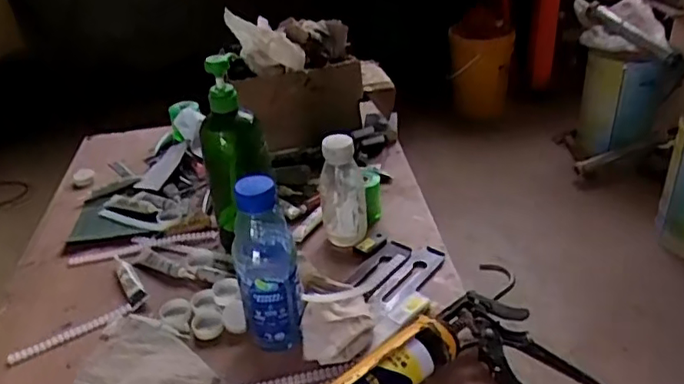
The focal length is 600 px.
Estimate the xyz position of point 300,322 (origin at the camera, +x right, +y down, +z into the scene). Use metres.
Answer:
(-0.044, 0.140, 0.639)

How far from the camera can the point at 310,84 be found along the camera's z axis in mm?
1004

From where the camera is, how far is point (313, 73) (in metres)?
0.990

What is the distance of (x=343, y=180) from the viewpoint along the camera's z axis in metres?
0.798

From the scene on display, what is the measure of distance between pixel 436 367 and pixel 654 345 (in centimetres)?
140.7

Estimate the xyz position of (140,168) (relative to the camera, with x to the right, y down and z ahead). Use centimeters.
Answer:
(-34.3, -4.0, 101.8)

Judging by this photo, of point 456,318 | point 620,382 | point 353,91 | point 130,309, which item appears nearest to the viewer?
point 456,318

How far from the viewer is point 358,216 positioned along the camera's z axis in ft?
2.593

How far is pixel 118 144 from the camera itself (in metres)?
1.105

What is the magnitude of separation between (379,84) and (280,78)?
23.4 centimetres

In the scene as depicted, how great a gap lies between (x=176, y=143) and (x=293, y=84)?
25.2 cm

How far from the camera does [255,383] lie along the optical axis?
2.017ft

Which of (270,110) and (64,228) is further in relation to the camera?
(270,110)

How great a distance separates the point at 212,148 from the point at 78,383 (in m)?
0.304

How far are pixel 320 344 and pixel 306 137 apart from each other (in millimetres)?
539

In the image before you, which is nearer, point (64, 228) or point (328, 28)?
point (64, 228)

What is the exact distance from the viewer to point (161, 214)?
87.9cm

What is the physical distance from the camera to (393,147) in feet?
3.477

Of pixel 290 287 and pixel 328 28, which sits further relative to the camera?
pixel 328 28

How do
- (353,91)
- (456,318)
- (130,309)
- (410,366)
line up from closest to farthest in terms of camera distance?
(410,366)
(456,318)
(130,309)
(353,91)

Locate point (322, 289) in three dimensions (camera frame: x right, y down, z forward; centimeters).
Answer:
(-2.3, 11.4, 69.8)

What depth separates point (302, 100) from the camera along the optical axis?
1.029 metres

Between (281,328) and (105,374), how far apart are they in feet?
0.595
